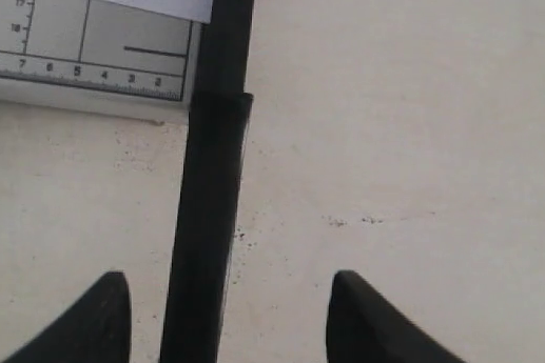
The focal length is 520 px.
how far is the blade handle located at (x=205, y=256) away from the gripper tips 2.7 centimeters.
